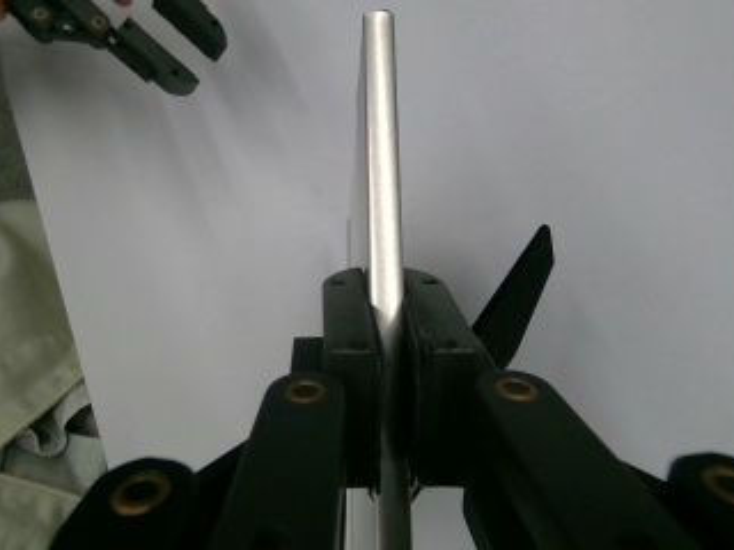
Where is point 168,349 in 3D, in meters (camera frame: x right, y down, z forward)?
(-0.114, 0.043, 0.281)

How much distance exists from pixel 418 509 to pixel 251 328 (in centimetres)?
13.1

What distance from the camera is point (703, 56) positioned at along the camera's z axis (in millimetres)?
298

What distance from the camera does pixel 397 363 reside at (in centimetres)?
9.0

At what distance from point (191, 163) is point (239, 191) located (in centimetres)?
3.7

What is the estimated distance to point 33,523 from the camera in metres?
0.268

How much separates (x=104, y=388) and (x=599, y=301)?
0.281 metres

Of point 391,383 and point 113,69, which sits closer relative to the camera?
point 391,383

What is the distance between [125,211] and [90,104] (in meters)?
0.081

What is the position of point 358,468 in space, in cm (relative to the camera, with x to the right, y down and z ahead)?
(-0.1, 3.0, 7.8)

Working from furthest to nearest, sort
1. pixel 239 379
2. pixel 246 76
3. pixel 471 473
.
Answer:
pixel 246 76
pixel 239 379
pixel 471 473

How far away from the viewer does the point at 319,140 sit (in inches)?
11.81

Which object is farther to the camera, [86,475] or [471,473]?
[86,475]

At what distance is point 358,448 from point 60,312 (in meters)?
0.322

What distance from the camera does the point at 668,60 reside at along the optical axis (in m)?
0.298

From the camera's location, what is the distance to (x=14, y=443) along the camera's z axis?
28.4 centimetres

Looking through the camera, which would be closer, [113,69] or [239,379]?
[239,379]

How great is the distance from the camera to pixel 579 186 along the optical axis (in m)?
0.287

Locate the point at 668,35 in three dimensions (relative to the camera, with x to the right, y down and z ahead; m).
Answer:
(0.176, -0.141, 0.301)

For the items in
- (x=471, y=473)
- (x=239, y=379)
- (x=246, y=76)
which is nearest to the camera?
(x=471, y=473)

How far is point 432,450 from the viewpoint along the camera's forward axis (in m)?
0.078

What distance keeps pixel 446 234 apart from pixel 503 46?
0.123 metres

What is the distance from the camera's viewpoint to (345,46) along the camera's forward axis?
31.1cm
